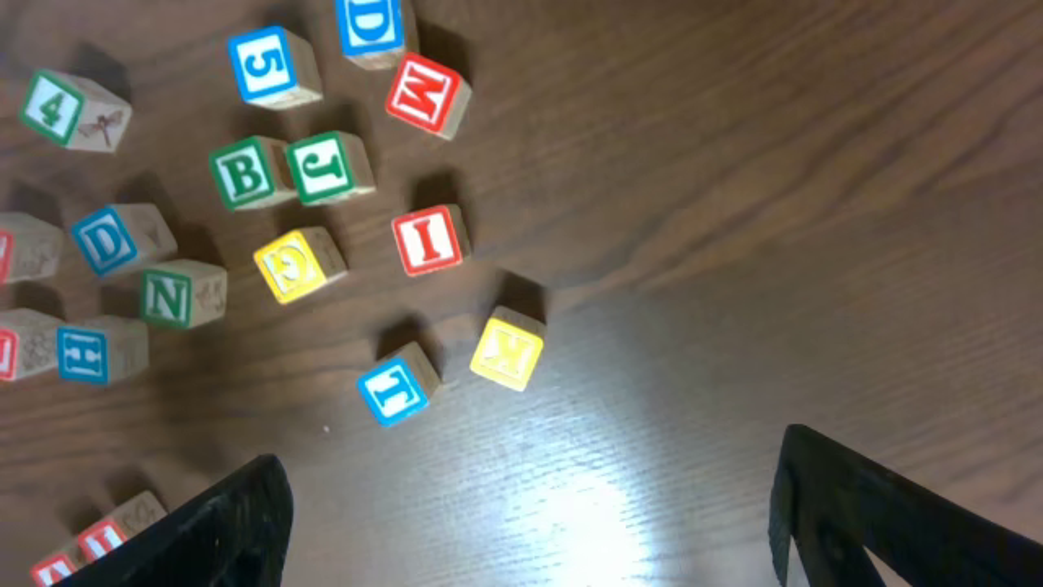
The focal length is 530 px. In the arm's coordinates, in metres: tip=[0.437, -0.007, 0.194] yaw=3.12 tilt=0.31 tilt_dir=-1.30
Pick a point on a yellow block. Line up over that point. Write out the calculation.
Yellow block: at (509, 351)
Where the gripper would land: (552, 307)
Gap right in the picture ≈ -0.021 m
Gap up in the picture ≈ -0.018 m
Picture right, in the arm's axes = (cos(yaw), sin(yaw)) = (cos(3.12), sin(3.12)) = (-1.000, 0.022)
Picture up, in the arm's axes = (-sin(yaw), cos(yaw)) = (-0.022, -1.000)
Move = gap right * picture right + gap up * picture up = -0.021 * (-1.000, 0.022) + (-0.018) * (-0.022, -1.000) = (0.021, 0.018) m
New position = tip + move = (0.437, -0.007) + (0.021, 0.018) = (0.458, 0.011) m
Distance to move = sqrt(0.021^2 + 0.018^2) = 0.028 m
Lined up to begin with (within 0.02 m)? 0.028 >= 0.02, so no
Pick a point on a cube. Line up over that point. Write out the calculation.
Cube: at (272, 56)
Where the gripper would land: (552, 307)
Gap right in the picture ≈ -0.136 m
Gap up in the picture ≈ 0.126 m
Picture right, in the arm's axes = (cos(yaw), sin(yaw)) = (cos(3.12), sin(3.12)) = (-1.000, 0.022)
Picture up, in the arm's axes = (-sin(yaw), cos(yaw)) = (-0.022, -1.000)
Move = gap right * picture right + gap up * picture up = -0.136 * (-1.000, 0.022) + 0.126 * (-0.022, -1.000) = (0.133, -0.129) m
New position = tip + move = (0.437, -0.007) + (0.133, -0.129) = (0.570, -0.136) m
Distance to move = sqrt(0.133^2 + (-0.129)^2) = 0.185 m
Lined up to begin with (within 0.02 m)? 0.185 >= 0.02, so no
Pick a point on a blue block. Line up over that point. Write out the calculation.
Blue block: at (393, 393)
Where the gripper would land: (552, 307)
Gap right in the picture ≈ -0.082 m
Gap up in the picture ≈ -0.044 m
Picture right, in the arm's axes = (cos(yaw), sin(yaw)) = (cos(3.12), sin(3.12)) = (-1.000, 0.022)
Picture up, in the arm's axes = (-sin(yaw), cos(yaw)) = (-0.022, -1.000)
Move = gap right * picture right + gap up * picture up = -0.082 * (-1.000, 0.022) + (-0.044) * (-0.022, -1.000) = (0.083, 0.042) m
New position = tip + move = (0.437, -0.007) + (0.083, 0.042) = (0.520, 0.035) m
Distance to move = sqrt(0.083^2 + 0.042^2) = 0.093 m
Lined up to begin with (within 0.02 m)? 0.093 >= 0.02, so no
